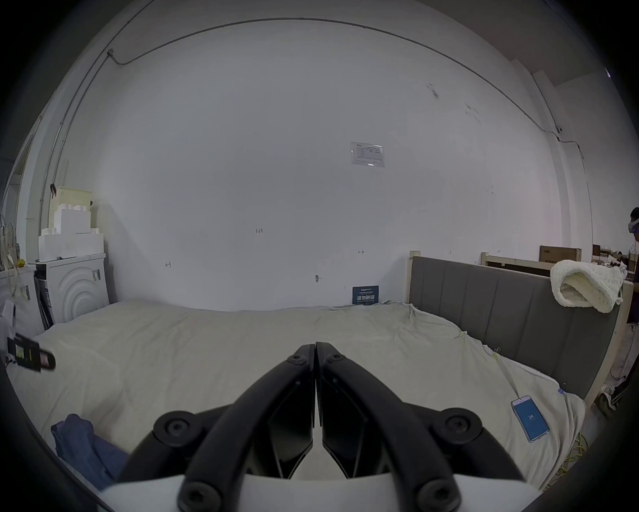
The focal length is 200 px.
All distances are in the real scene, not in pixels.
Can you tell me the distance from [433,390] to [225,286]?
3.745ft

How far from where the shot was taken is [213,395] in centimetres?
38.3

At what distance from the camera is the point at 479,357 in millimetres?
447

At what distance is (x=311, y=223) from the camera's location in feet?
3.75

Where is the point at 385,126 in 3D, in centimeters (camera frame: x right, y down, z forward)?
(46.1, -91.7, 115.2)

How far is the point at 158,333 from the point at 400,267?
140.2 centimetres

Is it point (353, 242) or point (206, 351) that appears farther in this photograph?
point (353, 242)

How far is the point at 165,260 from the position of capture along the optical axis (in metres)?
1.04

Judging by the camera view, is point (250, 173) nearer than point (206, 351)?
No

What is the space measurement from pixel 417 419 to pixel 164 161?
1.61 metres

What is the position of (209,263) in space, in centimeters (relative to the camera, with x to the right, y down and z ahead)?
(-66.7, 4.4, 107.9)

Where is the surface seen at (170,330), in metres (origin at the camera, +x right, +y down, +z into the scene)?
(-0.674, 0.335, 0.688)

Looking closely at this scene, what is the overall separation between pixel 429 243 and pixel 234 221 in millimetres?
1291

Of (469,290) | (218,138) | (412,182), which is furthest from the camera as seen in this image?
(412,182)

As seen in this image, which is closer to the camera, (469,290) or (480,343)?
(480,343)

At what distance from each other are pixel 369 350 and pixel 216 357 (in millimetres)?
540

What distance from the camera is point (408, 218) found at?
1218mm

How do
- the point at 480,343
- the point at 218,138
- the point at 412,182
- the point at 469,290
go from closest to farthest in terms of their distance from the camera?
1. the point at 480,343
2. the point at 469,290
3. the point at 218,138
4. the point at 412,182

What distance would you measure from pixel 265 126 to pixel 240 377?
51.95 inches

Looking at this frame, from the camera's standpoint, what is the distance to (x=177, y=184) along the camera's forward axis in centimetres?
101.6

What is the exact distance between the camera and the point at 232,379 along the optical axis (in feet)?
1.51

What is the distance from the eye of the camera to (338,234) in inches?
46.00

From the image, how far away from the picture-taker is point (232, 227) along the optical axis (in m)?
1.08
